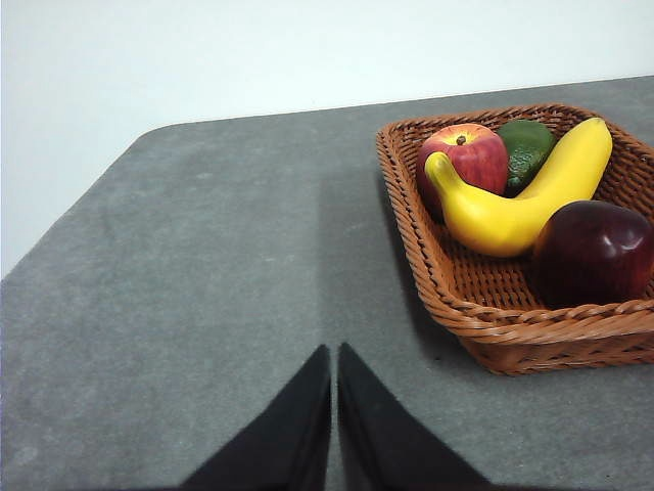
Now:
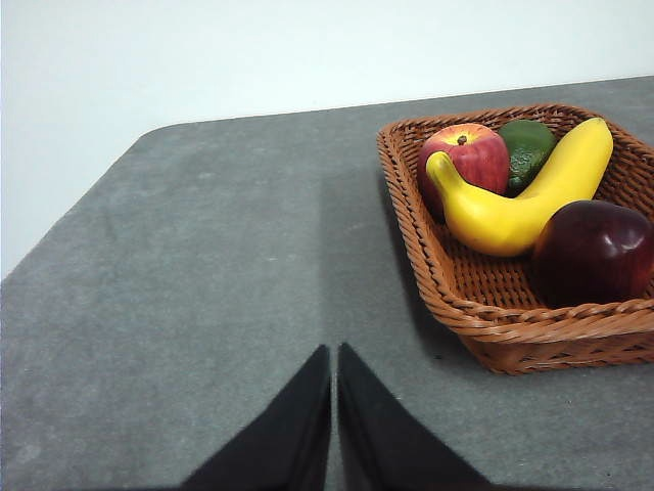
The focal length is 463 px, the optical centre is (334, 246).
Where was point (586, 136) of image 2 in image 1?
[585, 136]
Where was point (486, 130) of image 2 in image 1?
[485, 130]
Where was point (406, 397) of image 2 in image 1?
[405, 398]
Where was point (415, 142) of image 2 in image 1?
[414, 142]
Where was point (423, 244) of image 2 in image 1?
[422, 245]
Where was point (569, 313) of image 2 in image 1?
[568, 314]
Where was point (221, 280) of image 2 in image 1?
[219, 281]
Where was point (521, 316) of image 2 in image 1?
[520, 317]
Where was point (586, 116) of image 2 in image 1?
[585, 115]
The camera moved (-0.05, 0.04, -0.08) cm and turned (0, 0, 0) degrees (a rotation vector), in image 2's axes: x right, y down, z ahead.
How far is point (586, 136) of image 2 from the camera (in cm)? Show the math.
Match in image 1: (585, 136)
Lens distortion: small
Without the rotation = (585, 136) rotated by (0, 0, 0) degrees = (585, 136)
Disparity in x = 585 - 586 = -1 px, too small to triangulate
Depth ≈ 35.6 cm
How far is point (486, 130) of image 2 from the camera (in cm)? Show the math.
Match in image 1: (485, 130)
Lens distortion: small
Without the rotation = (485, 130) rotated by (0, 0, 0) degrees = (485, 130)
Disparity in x = 485 - 486 = -1 px, too small to triangulate
Depth ≈ 35.5 cm
